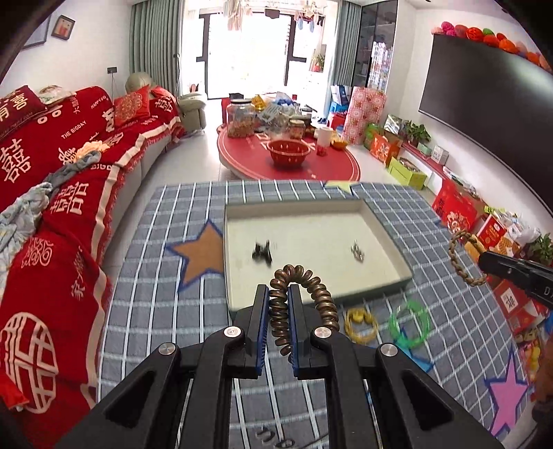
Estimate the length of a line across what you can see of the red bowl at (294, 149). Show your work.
Real size ≈ 14.6 cm
Edge pixels: (270, 154), (308, 154)
Apparent size = 308 - 270 = 38 px
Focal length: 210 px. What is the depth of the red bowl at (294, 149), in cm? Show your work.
Depth = focal length × real size / apparent size = 210 × 14.6 / 38 = 80.7 cm
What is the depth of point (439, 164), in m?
1.61
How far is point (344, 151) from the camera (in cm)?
104.1
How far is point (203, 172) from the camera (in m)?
1.60
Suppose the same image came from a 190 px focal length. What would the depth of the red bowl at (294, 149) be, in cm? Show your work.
Depth = focal length × real size / apparent size = 190 × 14.6 / 38 = 73.0 cm
